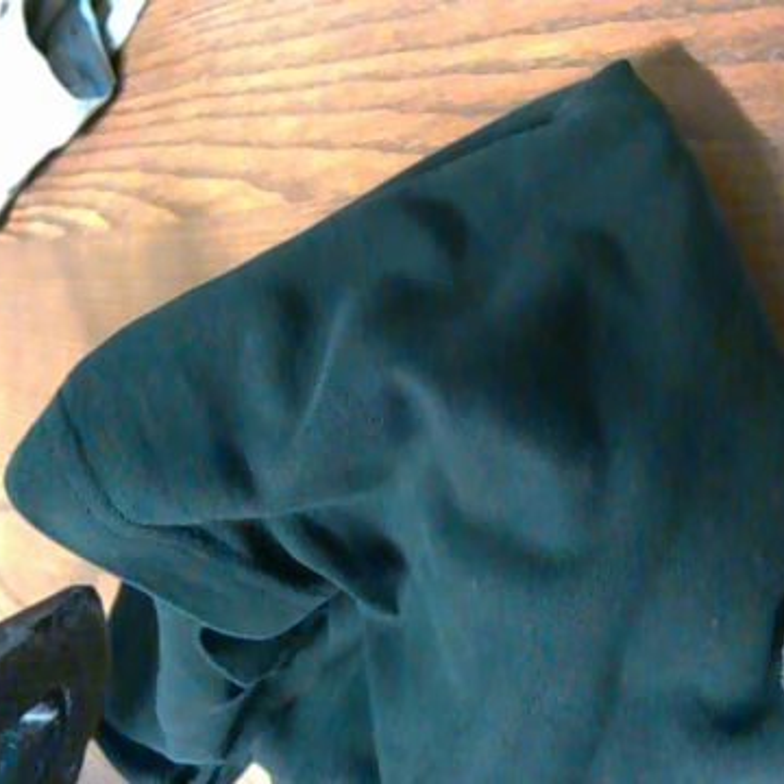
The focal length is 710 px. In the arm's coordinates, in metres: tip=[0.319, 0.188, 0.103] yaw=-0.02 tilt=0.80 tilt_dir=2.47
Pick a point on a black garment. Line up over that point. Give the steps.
Black garment: pixel (456, 482)
Spot straight below the gripper: (636, 570)
Gap right in the image ≈ -0.035 m
Gap up in the image ≈ 0.016 m
Image right, in the arm's axes = (cos(yaw), sin(yaw)) = (cos(-0.02), sin(-0.02)) = (1.000, -0.020)
Image up, in the arm's axes = (-sin(yaw), cos(yaw)) = (0.020, 1.000)
Move = gap right × image right + gap up × image up = -0.035 × (1.000, -0.020) + 0.016 × (0.020, 1.000) = (-0.035, 0.017) m
Goal = tip + move = (0.319, 0.188) + (-0.035, 0.017) = (0.284, 0.205) m
Distance to move = √((-0.035)² + 0.017²) = 0.039 m
Lined up already (within 0.02 m)? 0.039 ≥ 0.02, so no
